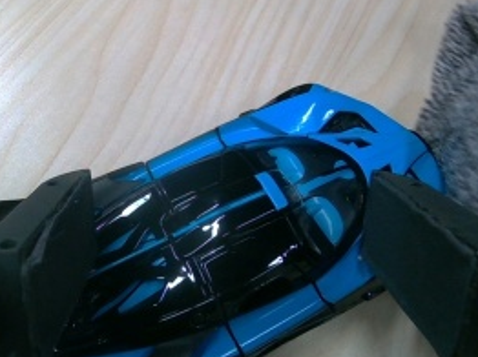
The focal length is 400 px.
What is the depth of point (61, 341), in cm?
7.9
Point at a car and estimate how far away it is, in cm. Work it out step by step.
Location: (230, 266)
Endpoints: (161, 156), (253, 356)
Size in pixels = √((253 - 161)² + (356 - 156)²) = 220 px
True size ≈ 5.7 cm
Depth = focal length × true size / size in pixels = 400 × 5.7 / 220 = 10.4 cm
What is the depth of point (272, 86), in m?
0.167
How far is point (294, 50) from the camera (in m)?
0.177
